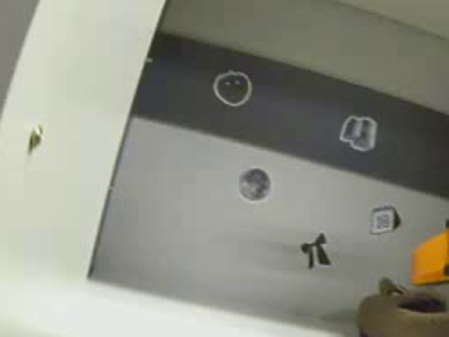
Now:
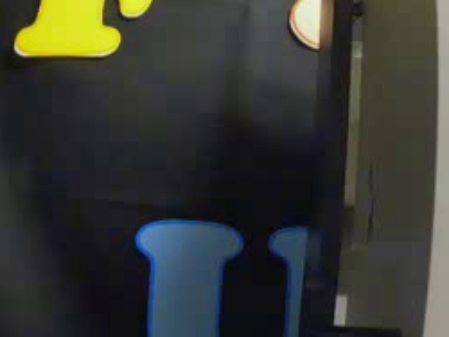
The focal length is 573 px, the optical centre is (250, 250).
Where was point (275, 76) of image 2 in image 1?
out of view
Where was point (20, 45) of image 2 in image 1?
out of view
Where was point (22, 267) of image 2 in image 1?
out of view
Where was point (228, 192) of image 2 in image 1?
hidden
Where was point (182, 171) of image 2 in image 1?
hidden
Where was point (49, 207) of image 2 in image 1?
out of view
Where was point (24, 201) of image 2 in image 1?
out of view
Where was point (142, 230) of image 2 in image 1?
out of view
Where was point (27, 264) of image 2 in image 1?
out of view
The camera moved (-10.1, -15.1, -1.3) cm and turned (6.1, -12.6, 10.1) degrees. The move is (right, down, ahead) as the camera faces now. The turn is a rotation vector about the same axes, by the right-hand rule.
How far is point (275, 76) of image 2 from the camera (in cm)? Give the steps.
Match in image 1: out of view, so can't triangulate
Depth by eye ~ 96.0 cm
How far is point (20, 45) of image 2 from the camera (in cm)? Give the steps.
Match in image 1: out of view, so can't triangulate
Depth by eye ~ 88.8 cm
